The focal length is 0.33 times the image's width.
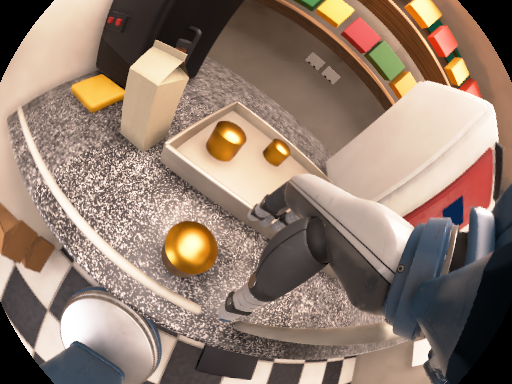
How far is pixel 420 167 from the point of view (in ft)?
1.048

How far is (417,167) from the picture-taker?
1.078 feet

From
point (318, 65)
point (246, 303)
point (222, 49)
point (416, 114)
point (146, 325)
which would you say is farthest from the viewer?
point (222, 49)

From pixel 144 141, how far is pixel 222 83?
66.7 cm

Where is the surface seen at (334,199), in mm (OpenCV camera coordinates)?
(50, 5, 98)

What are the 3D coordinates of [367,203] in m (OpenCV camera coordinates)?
(0.062, 0.006, 0.078)

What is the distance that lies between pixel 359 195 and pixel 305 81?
4.630ft

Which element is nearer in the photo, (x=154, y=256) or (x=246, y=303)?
(x=246, y=303)

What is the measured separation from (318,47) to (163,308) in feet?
6.377

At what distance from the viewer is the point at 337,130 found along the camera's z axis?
1.598 meters

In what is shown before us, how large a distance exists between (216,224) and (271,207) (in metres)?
0.163

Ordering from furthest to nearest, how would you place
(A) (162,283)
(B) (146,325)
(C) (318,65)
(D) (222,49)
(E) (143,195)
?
(D) (222,49) > (C) (318,65) > (B) (146,325) > (E) (143,195) > (A) (162,283)

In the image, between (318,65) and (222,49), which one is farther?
(222,49)

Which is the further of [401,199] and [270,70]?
[270,70]

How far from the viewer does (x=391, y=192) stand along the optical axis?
0.407m

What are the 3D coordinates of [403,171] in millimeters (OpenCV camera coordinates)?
(457, -64, 376)

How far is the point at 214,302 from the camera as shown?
0.241m

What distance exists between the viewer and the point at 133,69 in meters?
0.181

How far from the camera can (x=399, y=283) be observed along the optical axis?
0.045 metres

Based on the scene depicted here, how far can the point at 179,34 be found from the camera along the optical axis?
0.293 meters

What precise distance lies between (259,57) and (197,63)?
120.0 cm

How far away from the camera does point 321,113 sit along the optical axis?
1538mm

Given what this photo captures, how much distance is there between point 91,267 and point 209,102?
24.74 inches
